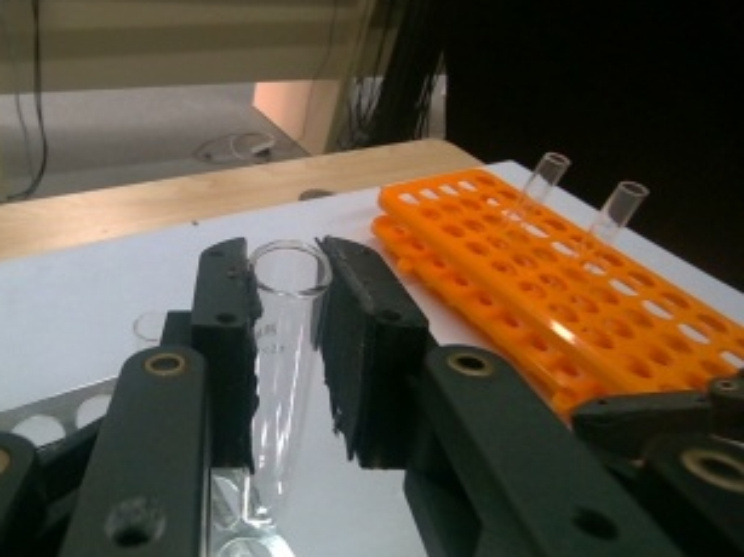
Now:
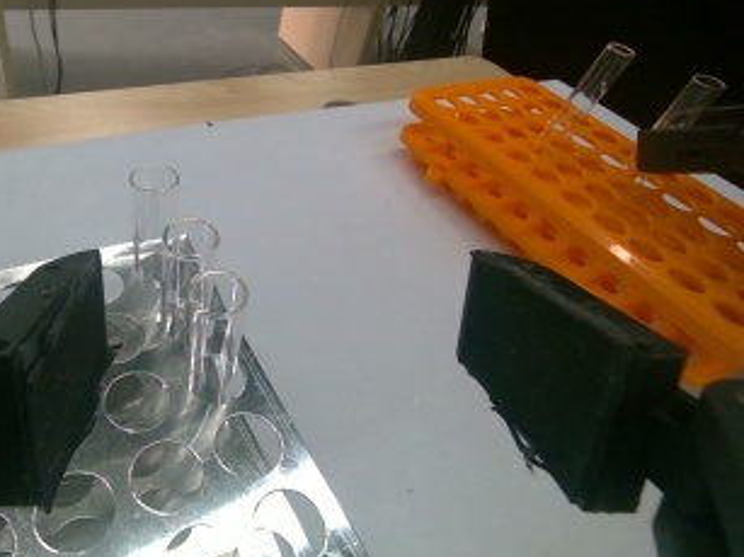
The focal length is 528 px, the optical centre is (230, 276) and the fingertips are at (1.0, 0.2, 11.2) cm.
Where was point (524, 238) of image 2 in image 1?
[489, 324]
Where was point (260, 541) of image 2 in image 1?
out of view
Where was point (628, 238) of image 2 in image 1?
[581, 325]
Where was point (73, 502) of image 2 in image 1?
out of view
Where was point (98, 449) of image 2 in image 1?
out of view
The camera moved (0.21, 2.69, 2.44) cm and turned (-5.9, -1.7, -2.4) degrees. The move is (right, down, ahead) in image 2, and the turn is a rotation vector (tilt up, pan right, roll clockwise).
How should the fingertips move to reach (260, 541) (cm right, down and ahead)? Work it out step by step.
In image 1: out of view, so can't triangulate
Estimated depth ~ 12.7 cm
Right of the camera = (x - centre x) * depth / focal length = (260 - 230) * 12.7 / 528 = 0.7 cm
Down from the camera = (y - centre y) * depth / focal length = (541 - 276) * 12.7 / 528 = 6.4 cm
Offset = (right, down, depth) - fingertips = (0.7, 6.4, 12.7) - (1.0, 0.2, 11.2) = (-0.3, 6.2, 1.5) cm
Is that point where the fingertips would close? no
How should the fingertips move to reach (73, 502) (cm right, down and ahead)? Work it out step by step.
In image 1: out of view, so can't triangulate
Estimated depth ~ 12.7 cm
Right of the camera = (x - centre x) * depth / focal length = (73 - 230) * 12.7 / 528 = -3.8 cm
Down from the camera = (y - centre y) * depth / focal length = (502 - 276) * 12.7 / 528 = 5.4 cm
Offset = (right, down, depth) - fingertips = (-3.8, 5.4, 12.7) - (1.0, 0.2, 11.2) = (-4.8, 5.2, 1.5) cm
Is that point where the fingertips would close? no
